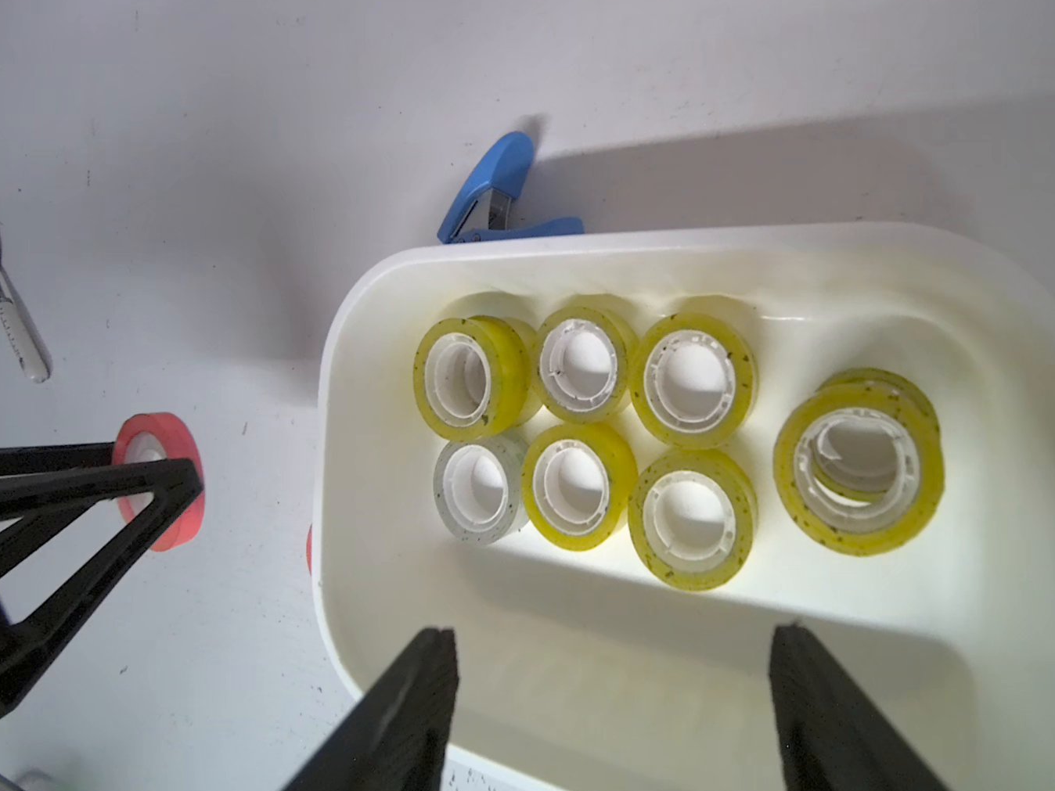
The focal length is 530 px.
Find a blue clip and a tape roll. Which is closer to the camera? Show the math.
Blue clip: pixel (478, 213), depth: about 24.2 cm
Tape roll: pixel (693, 509), depth: about 21.9 cm
Compare the depths: 21.9 < 24.2
Closer to the camera: tape roll
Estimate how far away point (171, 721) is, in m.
0.342
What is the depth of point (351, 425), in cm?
22.2
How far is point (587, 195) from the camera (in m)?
0.241
